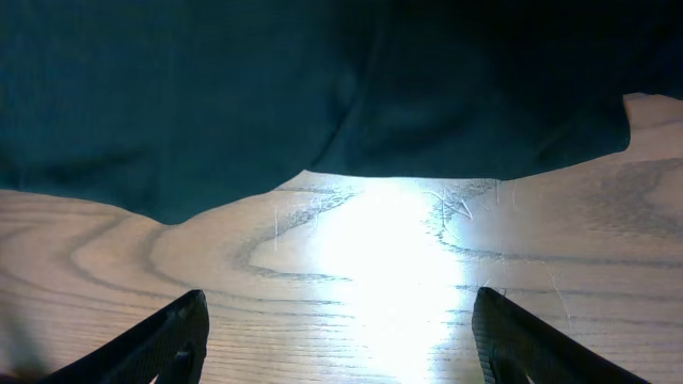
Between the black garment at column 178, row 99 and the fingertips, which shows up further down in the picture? The fingertips
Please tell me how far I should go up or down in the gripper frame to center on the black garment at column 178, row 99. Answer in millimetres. Up by 31 millimetres
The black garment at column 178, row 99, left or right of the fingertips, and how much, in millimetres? Left by 106 millimetres
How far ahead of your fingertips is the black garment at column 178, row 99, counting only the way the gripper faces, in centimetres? About 15.7 centimetres
